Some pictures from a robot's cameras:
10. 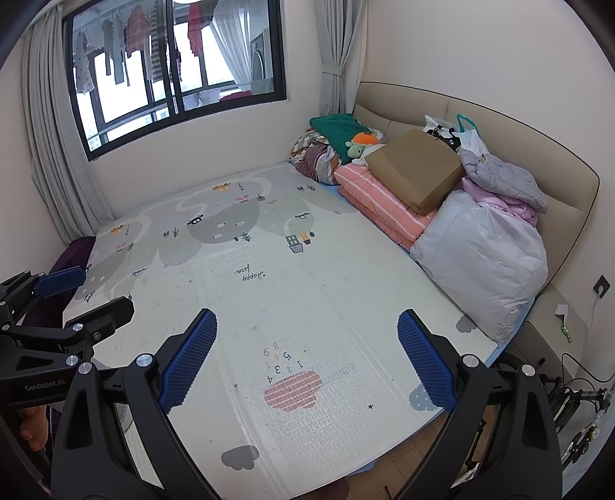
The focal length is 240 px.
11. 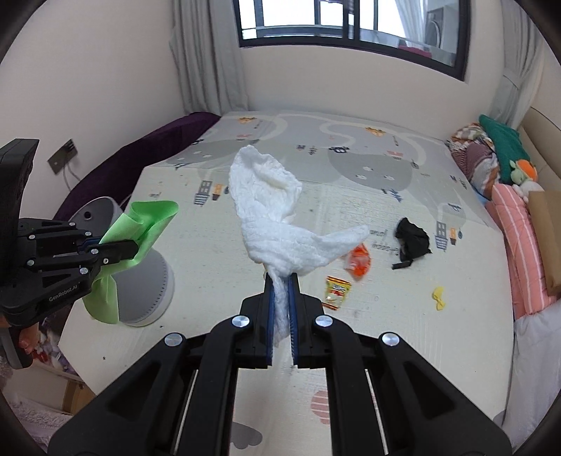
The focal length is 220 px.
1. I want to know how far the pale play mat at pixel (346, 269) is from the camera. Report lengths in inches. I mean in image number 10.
I'd estimate 34.2 inches.
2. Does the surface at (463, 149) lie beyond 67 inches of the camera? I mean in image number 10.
No
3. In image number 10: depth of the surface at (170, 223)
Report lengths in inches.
Maybe 46.0 inches.
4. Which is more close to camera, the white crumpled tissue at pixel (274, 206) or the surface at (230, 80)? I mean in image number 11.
It looks like the white crumpled tissue at pixel (274, 206) is nearer.
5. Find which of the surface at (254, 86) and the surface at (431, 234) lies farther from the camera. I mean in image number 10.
The surface at (254, 86) is the farther one.
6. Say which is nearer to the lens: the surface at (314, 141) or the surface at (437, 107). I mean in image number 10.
Looks like the surface at (437, 107).
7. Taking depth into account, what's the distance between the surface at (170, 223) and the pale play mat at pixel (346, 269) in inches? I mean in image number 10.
38.5 inches
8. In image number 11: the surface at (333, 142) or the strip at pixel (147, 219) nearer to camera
Should be the strip at pixel (147, 219).
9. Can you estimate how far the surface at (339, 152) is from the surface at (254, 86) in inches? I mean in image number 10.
About 35.5 inches, straight-line.
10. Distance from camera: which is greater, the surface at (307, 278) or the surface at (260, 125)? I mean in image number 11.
The more distant is the surface at (260, 125).
